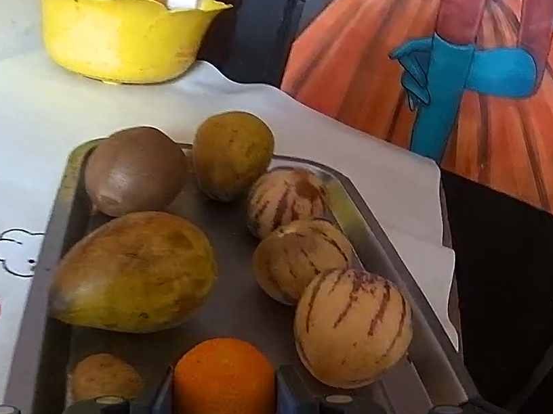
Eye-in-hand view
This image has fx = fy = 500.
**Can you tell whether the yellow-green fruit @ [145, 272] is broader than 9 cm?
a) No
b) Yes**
a

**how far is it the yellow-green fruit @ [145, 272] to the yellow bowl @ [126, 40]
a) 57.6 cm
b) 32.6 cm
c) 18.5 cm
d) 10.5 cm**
b

